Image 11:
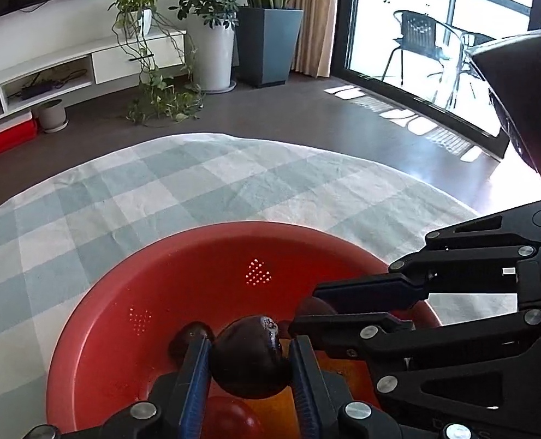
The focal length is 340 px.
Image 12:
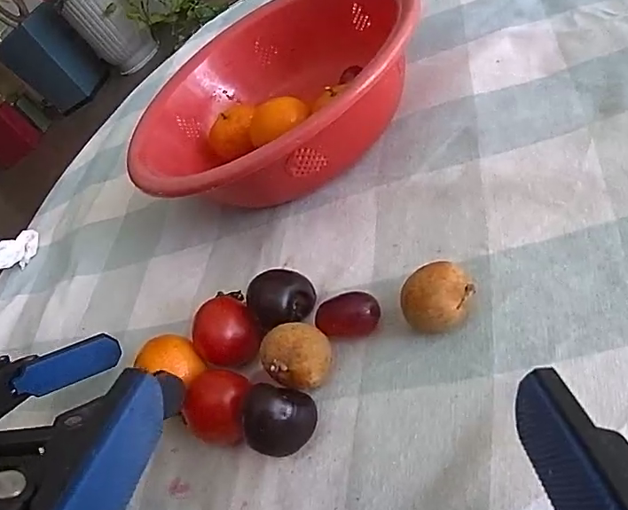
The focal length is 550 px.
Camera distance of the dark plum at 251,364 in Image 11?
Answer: 102 mm.
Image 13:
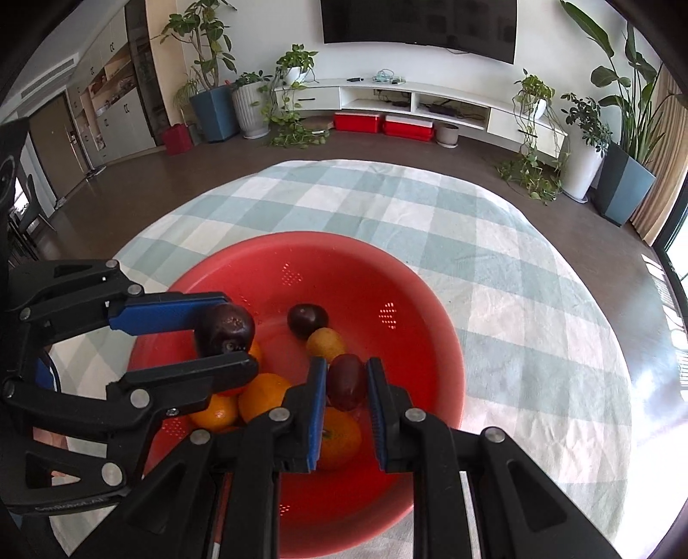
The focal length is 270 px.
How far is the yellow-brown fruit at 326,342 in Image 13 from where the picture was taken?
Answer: 165 mm.
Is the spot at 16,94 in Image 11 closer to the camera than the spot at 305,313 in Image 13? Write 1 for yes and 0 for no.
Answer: 0
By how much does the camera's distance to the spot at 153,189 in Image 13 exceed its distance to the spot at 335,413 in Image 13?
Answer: 1387 mm.
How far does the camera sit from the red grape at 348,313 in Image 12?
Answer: 213 mm.
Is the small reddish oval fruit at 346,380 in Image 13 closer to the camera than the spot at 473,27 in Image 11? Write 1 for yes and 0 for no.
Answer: 1
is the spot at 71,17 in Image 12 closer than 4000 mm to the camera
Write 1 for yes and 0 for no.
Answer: 1
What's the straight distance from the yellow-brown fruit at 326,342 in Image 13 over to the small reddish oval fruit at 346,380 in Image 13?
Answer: 55 mm.
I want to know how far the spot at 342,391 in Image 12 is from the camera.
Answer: 209 mm.
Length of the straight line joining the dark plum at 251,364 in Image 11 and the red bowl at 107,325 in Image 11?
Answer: 95 mm.
